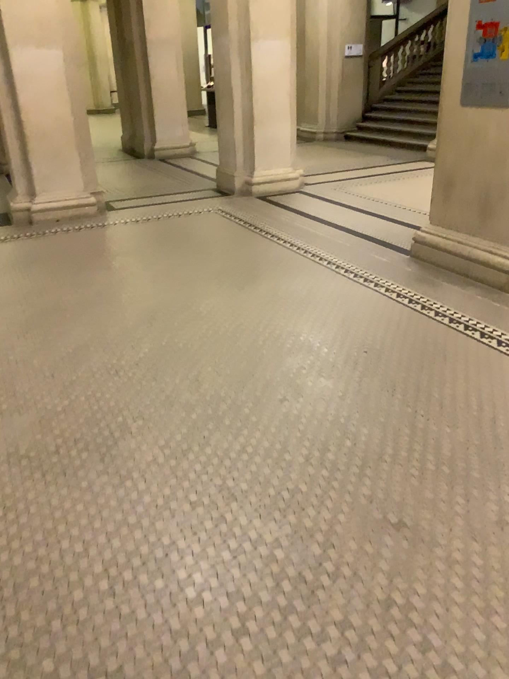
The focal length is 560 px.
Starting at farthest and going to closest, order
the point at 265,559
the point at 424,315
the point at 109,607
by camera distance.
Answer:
1. the point at 424,315
2. the point at 265,559
3. the point at 109,607

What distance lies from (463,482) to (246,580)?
939 millimetres

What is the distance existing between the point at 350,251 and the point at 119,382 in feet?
8.63

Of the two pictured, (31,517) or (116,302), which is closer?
(31,517)

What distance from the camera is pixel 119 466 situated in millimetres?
2324

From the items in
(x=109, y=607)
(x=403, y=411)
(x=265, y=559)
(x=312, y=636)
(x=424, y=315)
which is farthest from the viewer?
(x=424, y=315)

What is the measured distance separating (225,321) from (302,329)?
0.51m

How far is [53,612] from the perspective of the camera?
1.70 metres

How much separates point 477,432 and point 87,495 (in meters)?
1.65

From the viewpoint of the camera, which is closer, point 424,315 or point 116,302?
point 424,315

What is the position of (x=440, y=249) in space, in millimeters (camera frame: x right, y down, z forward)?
(1469, -651, 4441)

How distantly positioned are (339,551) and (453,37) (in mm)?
3545

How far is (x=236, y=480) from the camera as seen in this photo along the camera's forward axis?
222 cm

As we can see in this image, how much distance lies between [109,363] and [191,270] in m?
1.61

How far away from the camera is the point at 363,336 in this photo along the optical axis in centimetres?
338

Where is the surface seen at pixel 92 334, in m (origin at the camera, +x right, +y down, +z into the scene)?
(-1.00, 0.01, 3.52)

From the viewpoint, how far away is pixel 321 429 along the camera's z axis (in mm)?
2521

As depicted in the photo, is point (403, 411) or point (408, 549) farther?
point (403, 411)

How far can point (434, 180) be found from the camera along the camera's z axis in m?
4.29

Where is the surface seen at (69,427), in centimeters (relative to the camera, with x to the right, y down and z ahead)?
(-85, 44, 260)

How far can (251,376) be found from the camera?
296cm

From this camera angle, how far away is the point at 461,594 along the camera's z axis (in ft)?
5.63

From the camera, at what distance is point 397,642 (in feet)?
5.17
